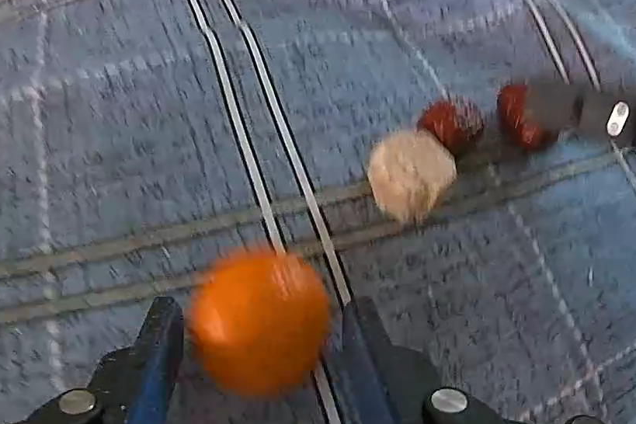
Operator: How much is the width of the orange @ (258, 319), in millimetres?
Robot: 33 millimeters.
Operator: please estimate depth for the orange @ (258, 319)
Report lengths in millimetres.
Robot: 104 millimeters.
